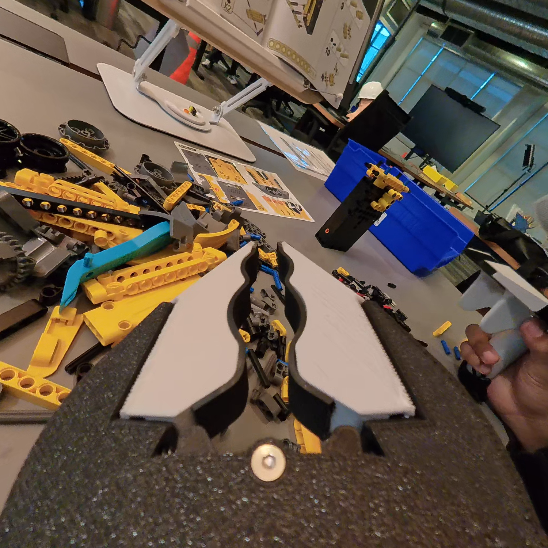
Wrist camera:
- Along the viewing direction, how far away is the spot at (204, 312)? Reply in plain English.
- The spot at (204, 312) is at a depth of 0.090 m.
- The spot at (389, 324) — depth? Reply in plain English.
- The estimated depth of the spot at (389, 324) from the camera is 0.088 m.
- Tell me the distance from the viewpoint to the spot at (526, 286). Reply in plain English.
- The range from the camera to the spot at (526, 286) is 0.278 m.
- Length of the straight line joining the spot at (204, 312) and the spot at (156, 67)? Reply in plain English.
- The distance separating the spot at (204, 312) and the spot at (156, 67) is roughly 2.140 m.
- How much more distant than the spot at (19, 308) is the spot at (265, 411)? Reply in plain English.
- The offset in depth of the spot at (265, 411) relative to the spot at (19, 308) is 0.042 m.
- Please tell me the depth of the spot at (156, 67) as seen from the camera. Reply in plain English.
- In this image, the depth of the spot at (156, 67) is roughly 1.717 m.
